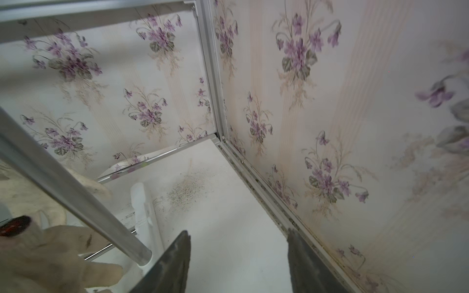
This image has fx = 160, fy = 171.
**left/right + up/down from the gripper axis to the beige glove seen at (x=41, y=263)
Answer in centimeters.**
Shift 19.5cm to the left and 8.4cm down.

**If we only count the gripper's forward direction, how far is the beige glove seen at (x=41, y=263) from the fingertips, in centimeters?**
3.4cm from the fingertips.

